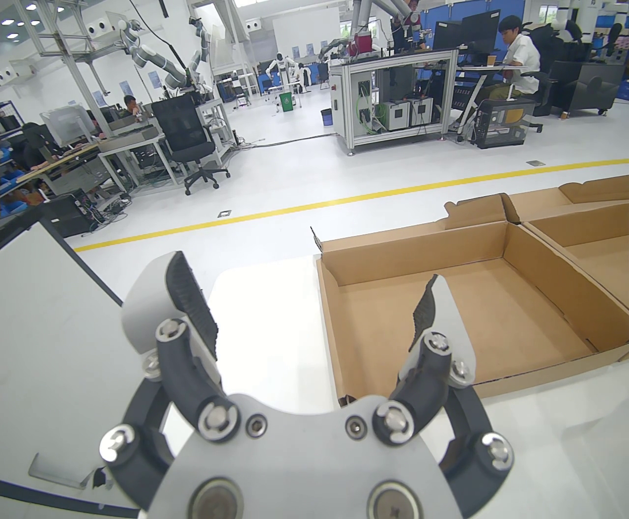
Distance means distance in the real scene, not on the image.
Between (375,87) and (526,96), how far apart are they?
167.1 centimetres

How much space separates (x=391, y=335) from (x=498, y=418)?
0.457 ft

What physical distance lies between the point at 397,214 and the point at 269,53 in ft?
20.125

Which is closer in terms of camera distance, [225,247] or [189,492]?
[189,492]

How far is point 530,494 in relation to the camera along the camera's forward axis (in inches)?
6.90

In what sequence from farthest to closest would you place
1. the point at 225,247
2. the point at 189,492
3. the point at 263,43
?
1. the point at 263,43
2. the point at 225,247
3. the point at 189,492

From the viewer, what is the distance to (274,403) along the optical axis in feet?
0.939

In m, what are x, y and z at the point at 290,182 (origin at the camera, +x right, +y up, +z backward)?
(-0.169, 0.885, -2.583)

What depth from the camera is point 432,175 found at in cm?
216.3

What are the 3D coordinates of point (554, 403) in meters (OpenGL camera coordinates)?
(0.264, -0.150, -0.223)

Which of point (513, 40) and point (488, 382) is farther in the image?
point (513, 40)

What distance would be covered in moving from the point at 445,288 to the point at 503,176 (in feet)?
8.539

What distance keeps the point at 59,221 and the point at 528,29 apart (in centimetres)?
572.1

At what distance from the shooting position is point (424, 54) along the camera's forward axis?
2276 mm

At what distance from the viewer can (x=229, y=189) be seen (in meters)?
2.738

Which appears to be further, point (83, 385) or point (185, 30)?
point (185, 30)

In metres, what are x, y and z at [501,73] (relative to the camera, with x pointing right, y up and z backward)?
(2.210, 2.139, -2.417)

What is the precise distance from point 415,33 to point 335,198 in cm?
234.6

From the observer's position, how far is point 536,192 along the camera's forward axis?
1.859ft

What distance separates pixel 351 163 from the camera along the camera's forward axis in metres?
2.683

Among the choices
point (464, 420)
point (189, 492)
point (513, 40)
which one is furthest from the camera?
point (513, 40)

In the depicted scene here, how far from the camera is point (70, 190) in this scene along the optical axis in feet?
8.771

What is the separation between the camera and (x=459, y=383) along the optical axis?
0.075 metres
